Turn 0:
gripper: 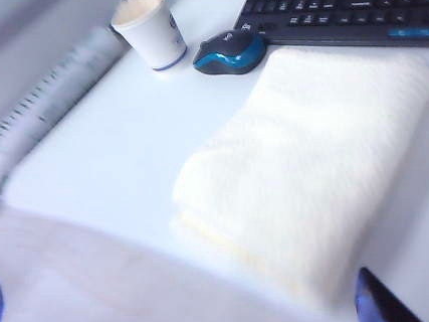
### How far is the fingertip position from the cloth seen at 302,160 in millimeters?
255 mm

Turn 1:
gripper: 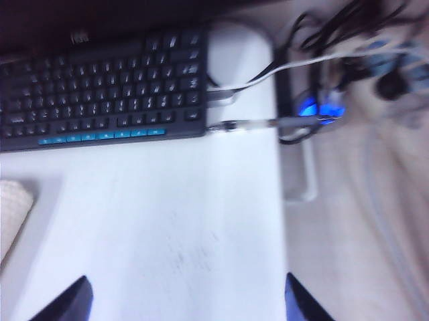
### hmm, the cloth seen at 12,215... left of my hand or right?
Left

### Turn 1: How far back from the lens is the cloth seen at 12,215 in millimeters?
337 mm

